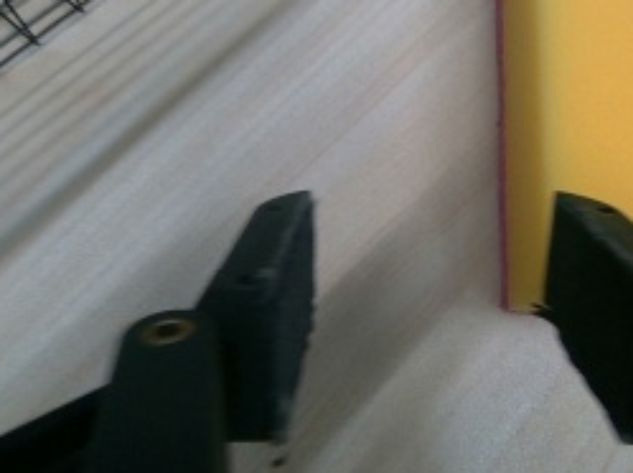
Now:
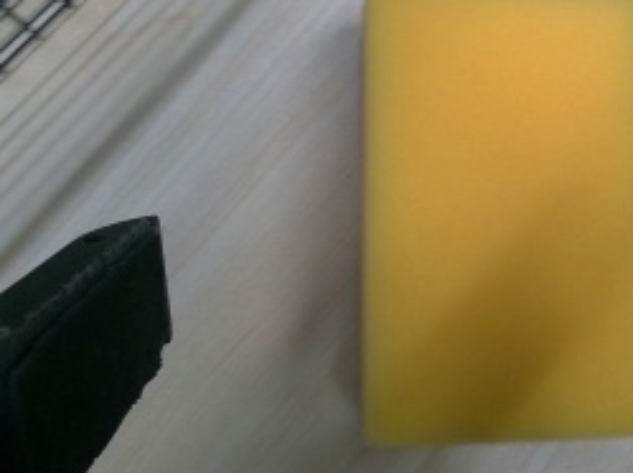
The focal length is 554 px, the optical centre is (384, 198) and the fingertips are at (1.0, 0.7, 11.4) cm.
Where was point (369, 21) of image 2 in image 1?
out of view
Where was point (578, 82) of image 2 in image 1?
out of view
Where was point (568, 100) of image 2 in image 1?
out of view
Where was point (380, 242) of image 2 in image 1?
[554, 130]
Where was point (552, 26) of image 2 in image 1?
out of view
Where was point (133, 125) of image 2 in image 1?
[279, 18]
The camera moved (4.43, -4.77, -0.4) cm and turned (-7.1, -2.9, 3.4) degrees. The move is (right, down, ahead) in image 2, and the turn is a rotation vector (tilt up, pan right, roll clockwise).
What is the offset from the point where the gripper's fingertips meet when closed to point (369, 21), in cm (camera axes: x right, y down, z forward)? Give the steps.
Match in image 1: out of view, so can't triangulate
Depth: about 13.1 cm
Right of the camera = (x - centre x) * depth / focal length = (369 - 384) * 13.1 / 554 = -0.4 cm
Down from the camera = (y - centre y) * depth / focal length = (21 - 198) * 13.1 / 554 = -4.2 cm
Offset = (right, down, depth) - fingertips = (-0.4, -4.2, 13.1) - (1.0, 0.7, 11.4) = (-1.4, -4.9, 1.7) cm
Between the fingers? no
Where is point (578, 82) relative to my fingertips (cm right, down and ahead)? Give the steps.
Match in image 1: out of view, so can't triangulate
Depth: about 13.3 cm
Right of the camera = (x - centre x) * depth / focal length = (578 - 384) * 13.3 / 554 = 4.7 cm
Down from the camera = (y - centre y) * depth / focal length = (82 - 198) * 13.3 / 554 = -2.8 cm
Offset = (right, down, depth) - fingertips = (4.7, -2.8, 13.3) - (1.0, 0.7, 11.4) = (3.7, -3.5, 1.9) cm
Between the fingers? no
